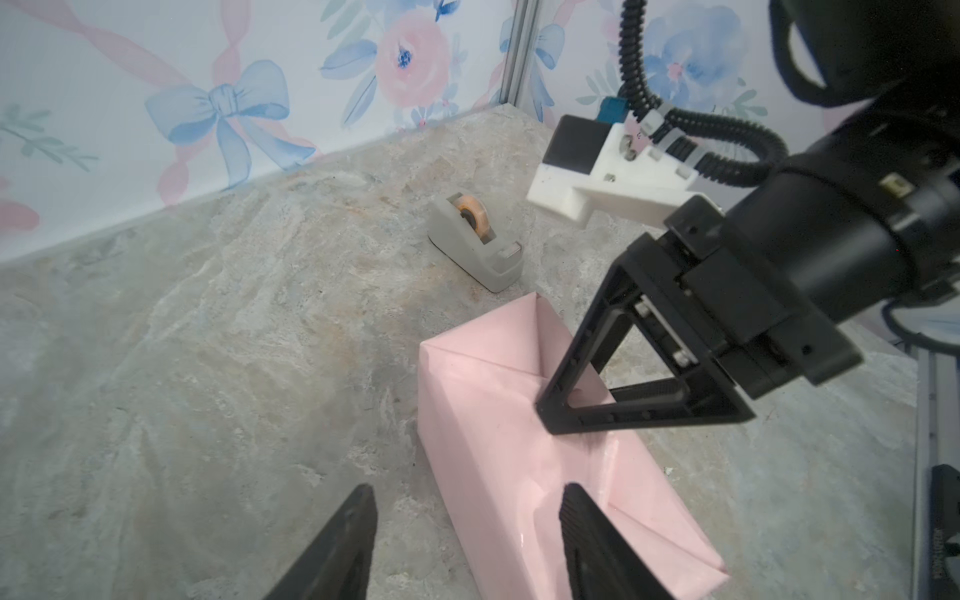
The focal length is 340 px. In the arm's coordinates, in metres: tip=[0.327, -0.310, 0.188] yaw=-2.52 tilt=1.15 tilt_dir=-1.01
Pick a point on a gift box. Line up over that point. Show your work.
Gift box: at (504, 467)
Going straight down, the gripper lands at: (439, 554)
Offset right in the picture ≈ 0.020 m
Offset up in the picture ≈ 0.021 m
Picture right, in the arm's axes = (cos(yaw), sin(yaw)) = (cos(-2.52), sin(-2.52)) = (-0.813, -0.582)
Picture up, in the arm's axes = (-sin(yaw), cos(yaw)) = (0.582, -0.813)
Move = offset right · picture right + offset up · picture up = 0.020 · (-0.813, -0.582) + 0.021 · (0.582, -0.813) = (-0.004, -0.029) m
New position = tip + move = (0.327, -0.310) + (-0.004, -0.029) = (0.323, -0.339) m
Distance to move = √((-0.004)² + (-0.029)²) = 0.029 m
Lined up to begin with (within 0.02 m)? 0.029 ≥ 0.02, so no
